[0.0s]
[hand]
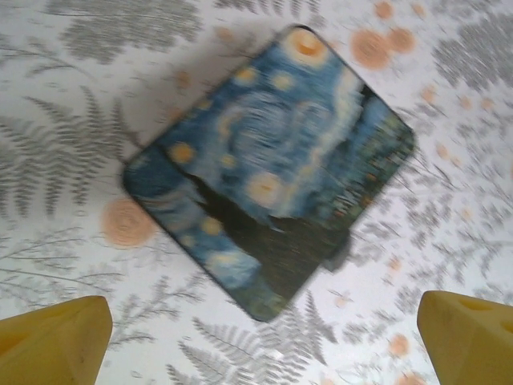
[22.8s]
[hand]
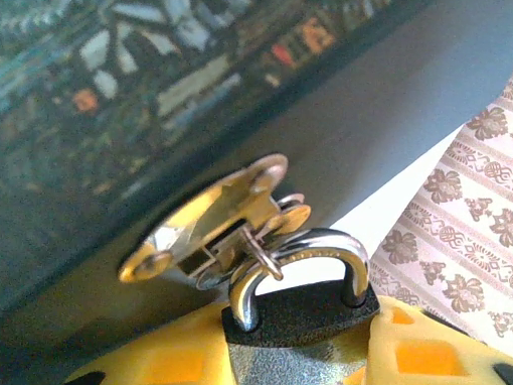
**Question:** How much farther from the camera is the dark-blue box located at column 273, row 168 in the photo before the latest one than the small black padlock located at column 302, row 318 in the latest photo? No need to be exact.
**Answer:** 5 inches.

